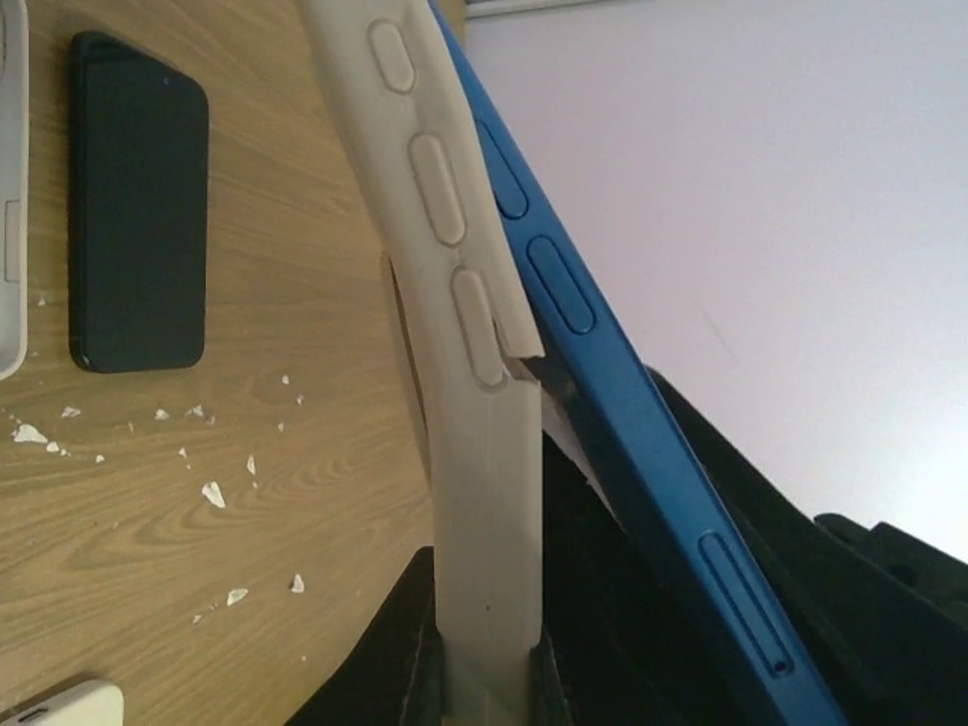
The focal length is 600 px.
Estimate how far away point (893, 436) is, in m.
0.658
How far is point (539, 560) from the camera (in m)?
0.064
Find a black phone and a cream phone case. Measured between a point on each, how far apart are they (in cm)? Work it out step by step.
Black phone: at (139, 112), depth ≈ 26.9 cm
Cream phone case: at (462, 318), depth ≈ 6.3 cm
Difference in the image plane ≈ 19.1 cm
Depth difference = 26.9 − 6.3 = 20.6 cm
Straight-line distance = √(difference in the image plane² + depth difference²) = √(19.1² + 20.6²) = 28.1 cm
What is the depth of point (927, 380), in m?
0.645
